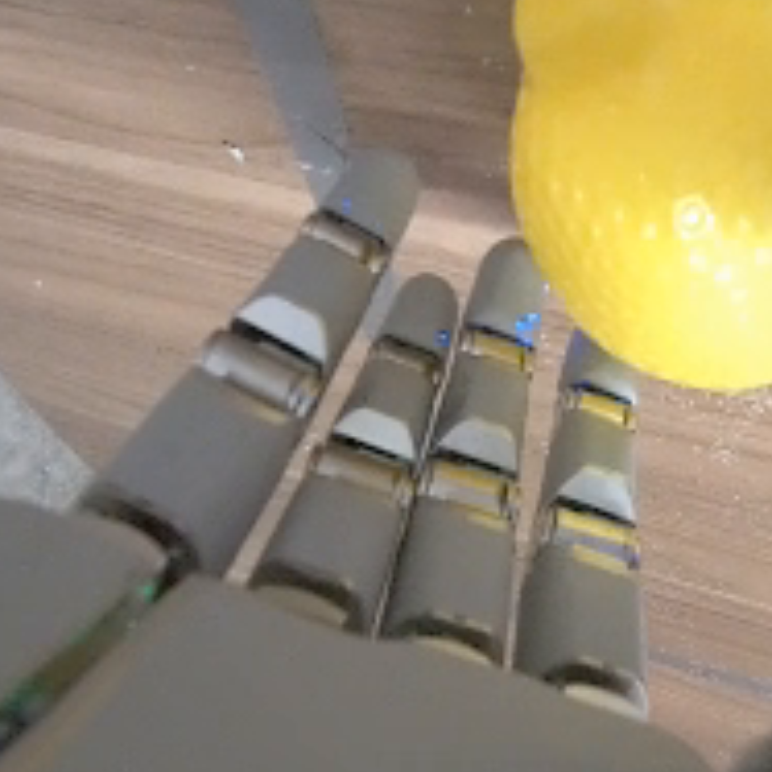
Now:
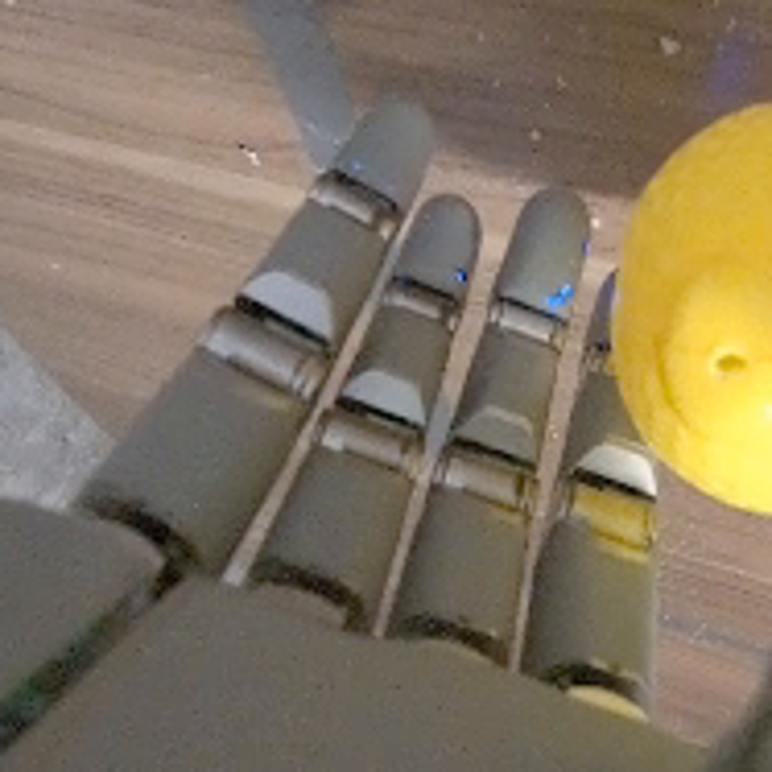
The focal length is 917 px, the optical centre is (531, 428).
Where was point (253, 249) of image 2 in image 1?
[243, 259]
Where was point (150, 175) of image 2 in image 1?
[133, 179]
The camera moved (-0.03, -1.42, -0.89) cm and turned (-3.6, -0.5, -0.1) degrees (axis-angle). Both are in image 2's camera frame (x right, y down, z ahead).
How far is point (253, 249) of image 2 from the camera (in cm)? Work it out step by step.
Same point in image 1: (243, 259)
Lens distortion: small, but non-square pixels can throw off triangulation
Estimated depth: about 28.3 cm
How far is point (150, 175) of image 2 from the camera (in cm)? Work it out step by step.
Same point in image 1: (133, 179)
Lens distortion: small, but non-square pixels can throw off triangulation
Estimated depth: about 26.8 cm
